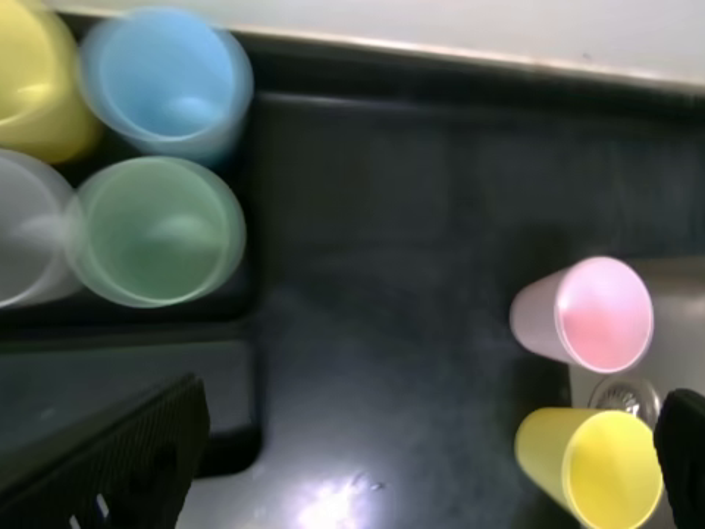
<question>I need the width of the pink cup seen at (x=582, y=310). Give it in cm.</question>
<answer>approximately 9.1 centimeters</answer>
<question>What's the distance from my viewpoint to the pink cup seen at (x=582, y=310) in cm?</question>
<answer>approximately 33.9 centimeters</answer>
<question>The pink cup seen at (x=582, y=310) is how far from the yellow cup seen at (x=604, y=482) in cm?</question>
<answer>approximately 12.0 centimeters</answer>
